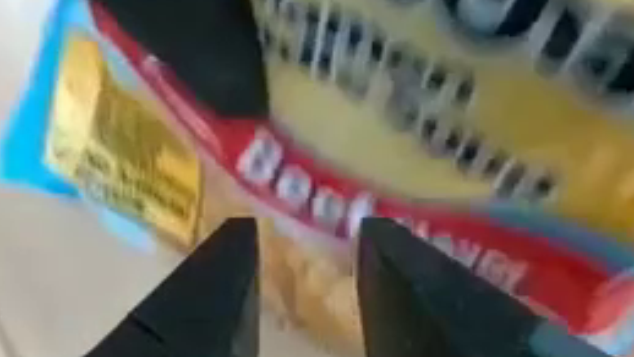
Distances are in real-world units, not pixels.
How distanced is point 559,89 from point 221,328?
60mm

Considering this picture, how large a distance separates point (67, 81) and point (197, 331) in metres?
0.103

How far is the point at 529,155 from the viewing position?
0.119 metres

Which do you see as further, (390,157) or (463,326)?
(390,157)

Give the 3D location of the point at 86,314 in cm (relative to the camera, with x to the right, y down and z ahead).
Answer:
(-5.7, 3.4, 19.5)

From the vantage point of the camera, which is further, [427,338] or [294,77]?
[294,77]

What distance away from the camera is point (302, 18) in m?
0.121

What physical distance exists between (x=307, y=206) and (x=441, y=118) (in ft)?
0.114

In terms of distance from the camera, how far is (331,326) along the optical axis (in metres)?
0.176

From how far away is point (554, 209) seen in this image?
0.124 metres

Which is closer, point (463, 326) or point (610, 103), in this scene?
point (463, 326)

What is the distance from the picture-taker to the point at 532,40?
0.348 ft

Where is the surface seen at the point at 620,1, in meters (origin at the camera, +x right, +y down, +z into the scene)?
(0.036, -0.021, 0.097)

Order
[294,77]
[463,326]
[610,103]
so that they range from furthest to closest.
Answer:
[294,77]
[610,103]
[463,326]

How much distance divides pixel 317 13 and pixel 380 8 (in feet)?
0.036

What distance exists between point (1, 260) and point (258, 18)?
0.375 feet

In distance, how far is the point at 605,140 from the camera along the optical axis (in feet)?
0.368

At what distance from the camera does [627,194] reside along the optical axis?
0.116 m

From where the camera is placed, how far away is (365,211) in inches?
5.52

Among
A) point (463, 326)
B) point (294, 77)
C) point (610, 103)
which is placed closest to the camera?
point (463, 326)

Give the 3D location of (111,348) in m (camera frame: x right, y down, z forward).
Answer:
(-0.018, 0.015, 0.068)

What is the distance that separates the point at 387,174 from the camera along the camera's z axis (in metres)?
0.134

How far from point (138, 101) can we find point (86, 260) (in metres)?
0.062
